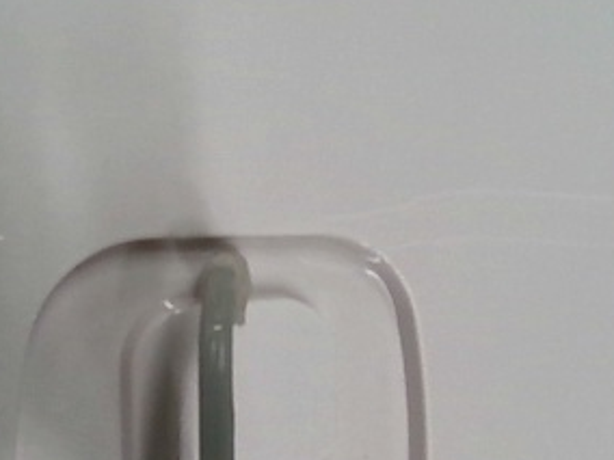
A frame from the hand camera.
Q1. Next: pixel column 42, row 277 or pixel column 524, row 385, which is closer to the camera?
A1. pixel column 42, row 277

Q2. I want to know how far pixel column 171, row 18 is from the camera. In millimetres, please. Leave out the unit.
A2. 200

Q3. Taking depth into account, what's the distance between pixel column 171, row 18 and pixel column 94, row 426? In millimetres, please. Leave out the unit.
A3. 98

